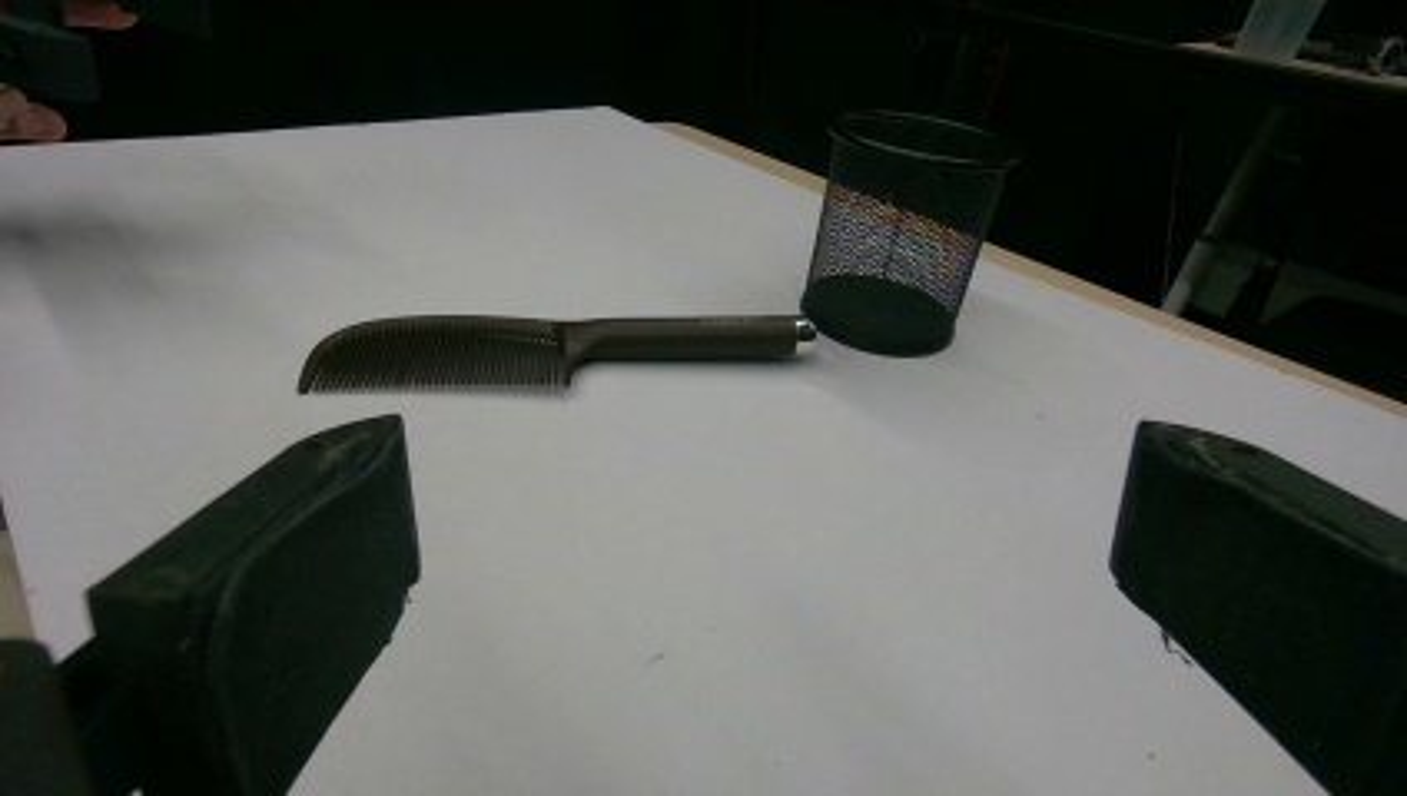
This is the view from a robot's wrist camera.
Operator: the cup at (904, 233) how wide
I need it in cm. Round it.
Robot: 7 cm
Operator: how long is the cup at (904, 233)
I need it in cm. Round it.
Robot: 12 cm
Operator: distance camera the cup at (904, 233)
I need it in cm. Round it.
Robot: 33 cm
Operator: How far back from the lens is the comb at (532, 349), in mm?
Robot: 311 mm
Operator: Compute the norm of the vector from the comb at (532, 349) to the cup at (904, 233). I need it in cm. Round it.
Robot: 17 cm
